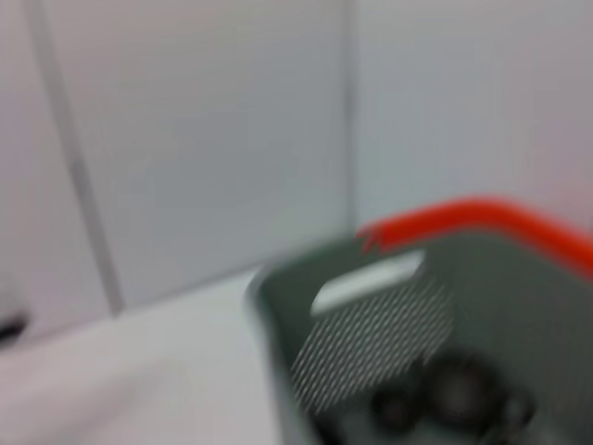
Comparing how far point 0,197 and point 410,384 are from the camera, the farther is point 0,197.
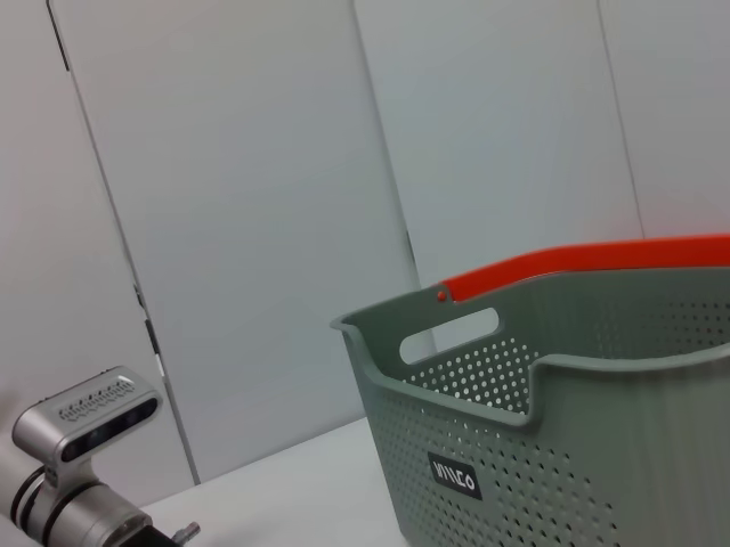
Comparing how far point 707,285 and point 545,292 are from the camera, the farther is point 545,292.
